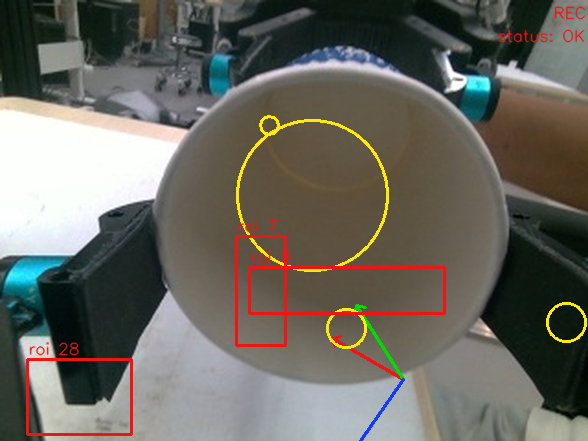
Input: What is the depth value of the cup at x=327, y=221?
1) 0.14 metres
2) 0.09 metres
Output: 1)
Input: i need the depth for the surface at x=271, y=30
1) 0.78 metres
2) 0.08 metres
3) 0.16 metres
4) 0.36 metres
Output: 3)
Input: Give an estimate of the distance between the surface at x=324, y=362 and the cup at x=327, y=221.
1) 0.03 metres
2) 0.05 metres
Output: 2)
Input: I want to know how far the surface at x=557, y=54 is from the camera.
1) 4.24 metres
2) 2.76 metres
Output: 1)
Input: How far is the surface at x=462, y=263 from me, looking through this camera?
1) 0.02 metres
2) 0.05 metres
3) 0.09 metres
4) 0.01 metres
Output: 3)
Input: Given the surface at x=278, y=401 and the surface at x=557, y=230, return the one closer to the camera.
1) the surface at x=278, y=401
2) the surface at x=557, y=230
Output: 1)
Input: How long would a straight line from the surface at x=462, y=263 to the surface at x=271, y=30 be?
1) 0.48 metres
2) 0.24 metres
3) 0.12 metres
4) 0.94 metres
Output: 3)
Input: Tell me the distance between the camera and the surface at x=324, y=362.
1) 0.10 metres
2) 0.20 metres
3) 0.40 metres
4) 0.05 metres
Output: 1)
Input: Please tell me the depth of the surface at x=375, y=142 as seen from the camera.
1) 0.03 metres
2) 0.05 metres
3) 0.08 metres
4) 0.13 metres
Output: 4)
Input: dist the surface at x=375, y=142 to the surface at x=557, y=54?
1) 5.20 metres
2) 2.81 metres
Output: 1)
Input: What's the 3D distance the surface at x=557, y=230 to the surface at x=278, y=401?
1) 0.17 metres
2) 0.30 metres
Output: 2)
